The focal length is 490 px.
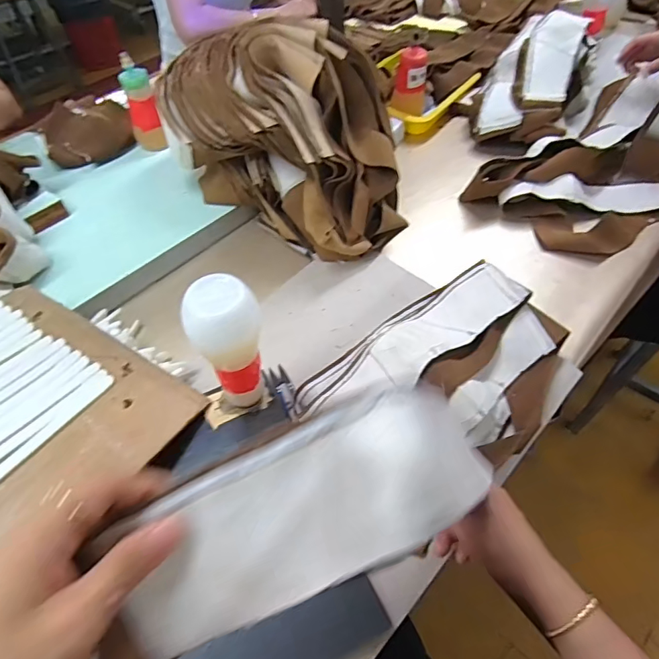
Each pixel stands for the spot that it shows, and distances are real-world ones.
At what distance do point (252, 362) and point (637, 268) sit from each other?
1.898 feet

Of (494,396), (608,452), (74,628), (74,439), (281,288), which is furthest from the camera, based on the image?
(608,452)

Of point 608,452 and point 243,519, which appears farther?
point 608,452

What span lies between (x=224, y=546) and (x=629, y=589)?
3.926 ft

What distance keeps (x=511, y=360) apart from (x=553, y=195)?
32.2cm

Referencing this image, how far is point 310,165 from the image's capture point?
65.9cm

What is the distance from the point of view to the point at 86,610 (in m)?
0.200

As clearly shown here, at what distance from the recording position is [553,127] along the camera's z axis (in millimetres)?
854

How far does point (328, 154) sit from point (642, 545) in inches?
44.03

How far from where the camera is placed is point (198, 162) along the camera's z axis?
2.444ft

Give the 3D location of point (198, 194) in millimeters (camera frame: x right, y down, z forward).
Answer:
(-213, -219, 797)

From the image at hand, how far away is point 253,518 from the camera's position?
0.252 m

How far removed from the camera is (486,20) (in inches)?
48.68

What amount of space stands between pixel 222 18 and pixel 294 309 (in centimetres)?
71.3

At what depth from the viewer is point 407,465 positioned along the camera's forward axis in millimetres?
278

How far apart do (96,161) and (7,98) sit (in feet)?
0.877

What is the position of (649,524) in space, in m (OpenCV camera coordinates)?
(0.743, 0.452, 1.136)

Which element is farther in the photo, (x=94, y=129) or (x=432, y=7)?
(x=432, y=7)

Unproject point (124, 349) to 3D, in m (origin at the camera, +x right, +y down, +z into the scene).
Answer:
(-0.243, 0.023, 0.582)

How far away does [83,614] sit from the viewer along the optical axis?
0.651ft

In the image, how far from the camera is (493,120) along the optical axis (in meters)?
0.860

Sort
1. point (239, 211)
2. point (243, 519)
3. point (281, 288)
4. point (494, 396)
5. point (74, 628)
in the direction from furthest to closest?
point (239, 211), point (281, 288), point (494, 396), point (243, 519), point (74, 628)

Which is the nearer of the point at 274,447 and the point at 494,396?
the point at 274,447
